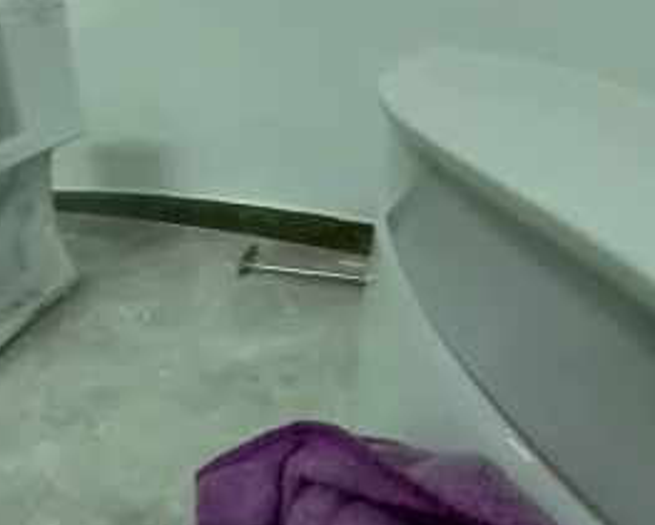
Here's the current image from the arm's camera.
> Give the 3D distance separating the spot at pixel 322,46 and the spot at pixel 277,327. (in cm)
~66 cm
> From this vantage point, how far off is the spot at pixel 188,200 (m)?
~1.18 m
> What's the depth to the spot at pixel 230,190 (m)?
~1.12 m
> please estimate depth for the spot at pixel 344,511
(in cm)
~9 cm
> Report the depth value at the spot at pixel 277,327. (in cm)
~79 cm
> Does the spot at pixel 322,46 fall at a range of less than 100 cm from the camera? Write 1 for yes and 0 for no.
1
